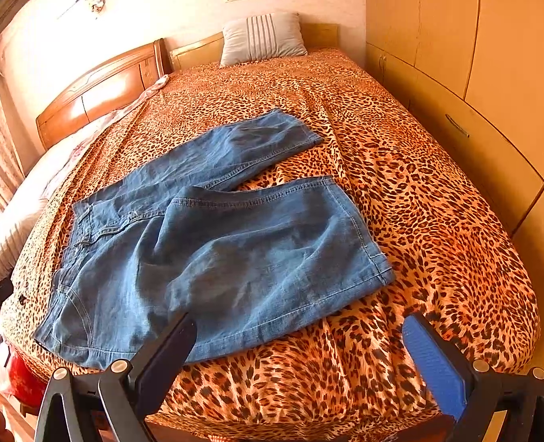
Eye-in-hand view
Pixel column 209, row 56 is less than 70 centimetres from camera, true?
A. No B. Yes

A

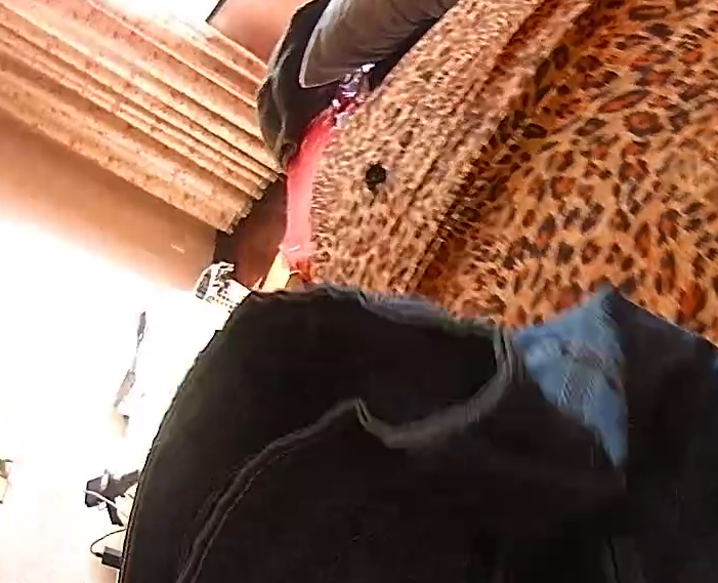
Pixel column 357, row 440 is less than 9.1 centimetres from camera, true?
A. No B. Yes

A

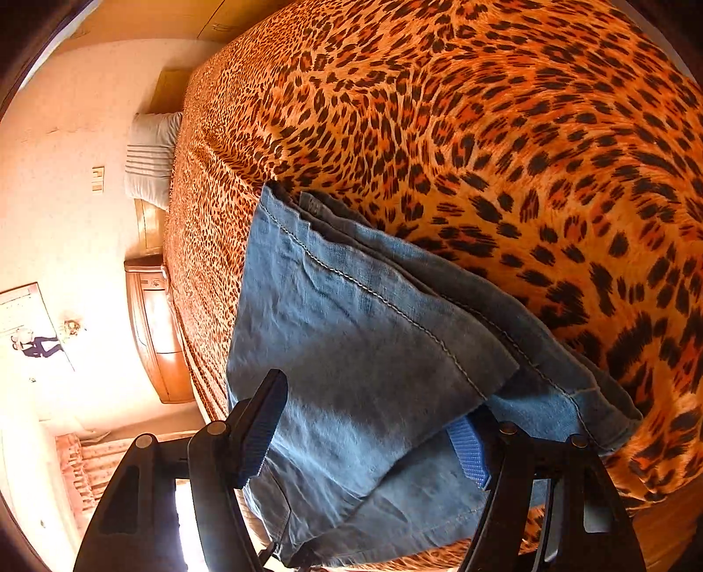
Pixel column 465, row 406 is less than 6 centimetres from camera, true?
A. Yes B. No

B

